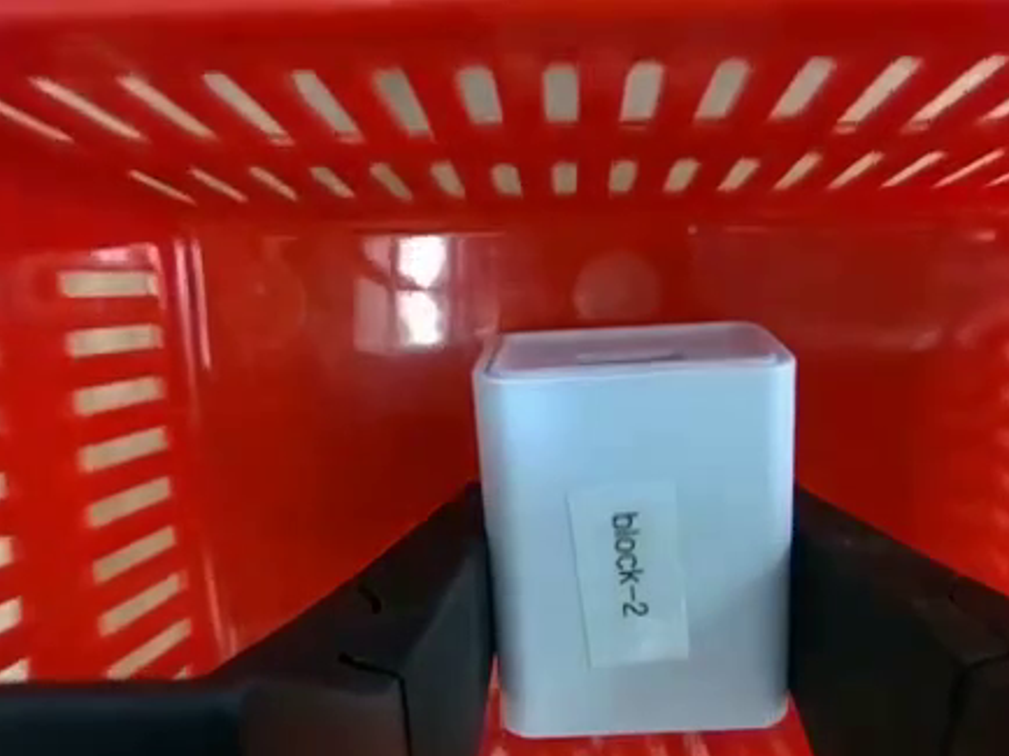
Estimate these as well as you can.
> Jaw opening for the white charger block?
3.5 centimetres.
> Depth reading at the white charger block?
8.3 centimetres.
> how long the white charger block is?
5.1 centimetres.
